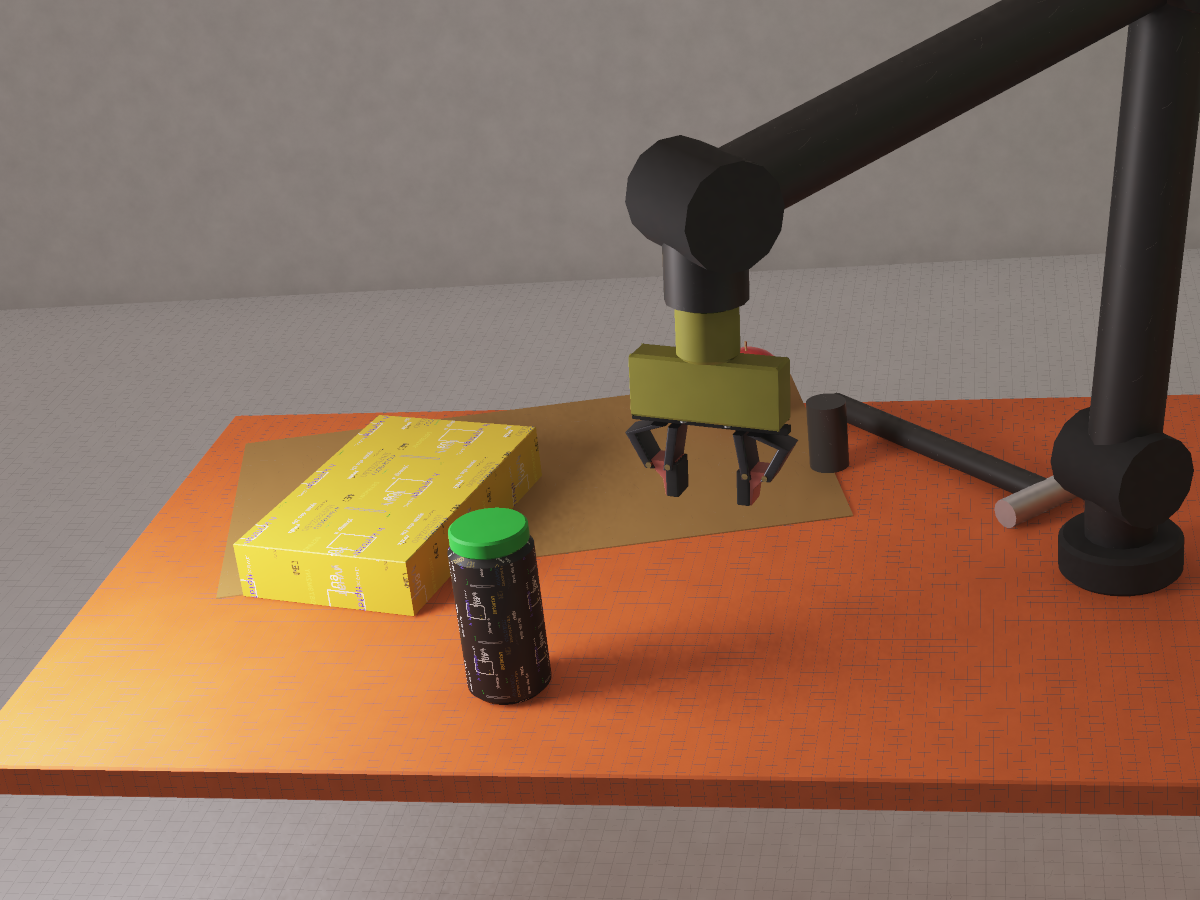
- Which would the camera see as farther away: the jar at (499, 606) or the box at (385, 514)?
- The box.
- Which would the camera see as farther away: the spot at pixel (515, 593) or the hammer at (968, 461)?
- The hammer at (968, 461).
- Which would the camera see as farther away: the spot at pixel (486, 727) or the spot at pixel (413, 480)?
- The spot at pixel (413, 480).
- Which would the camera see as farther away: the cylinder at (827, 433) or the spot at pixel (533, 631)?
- The cylinder at (827, 433).
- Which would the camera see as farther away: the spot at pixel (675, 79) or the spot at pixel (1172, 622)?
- The spot at pixel (675, 79).
